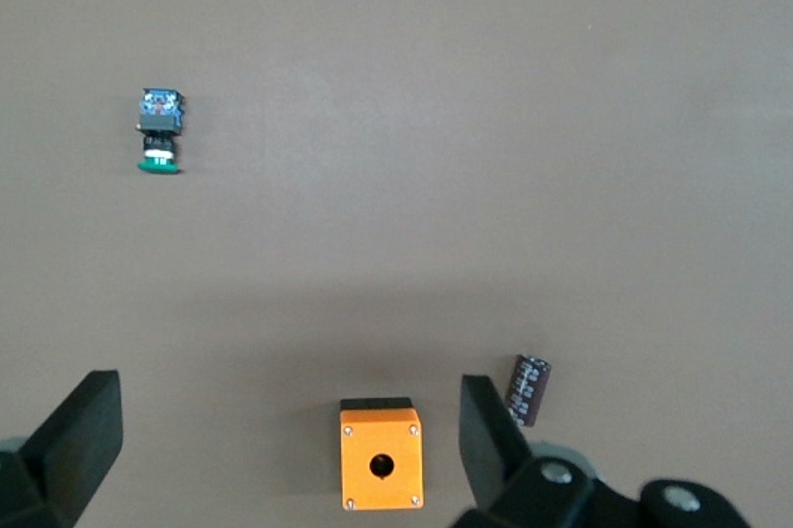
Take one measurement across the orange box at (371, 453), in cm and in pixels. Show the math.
Actual size ~ 7.1 cm
Edge pixels: (342, 454), (421, 453)
Size in the image = sqrt((421 - 342)**2 + (454 - 453)**2) = 79 px
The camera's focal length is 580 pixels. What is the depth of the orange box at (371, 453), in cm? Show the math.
Depth = focal length * actual size / size in the image = 580 * 7.1 / 79 = 52.1 cm
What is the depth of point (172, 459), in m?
0.576
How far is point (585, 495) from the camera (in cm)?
9.9
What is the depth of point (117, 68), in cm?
58.5
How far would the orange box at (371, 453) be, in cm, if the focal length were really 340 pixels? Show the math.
Depth = focal length * actual size / size in the image = 340 * 7.1 / 79 = 30.6 cm
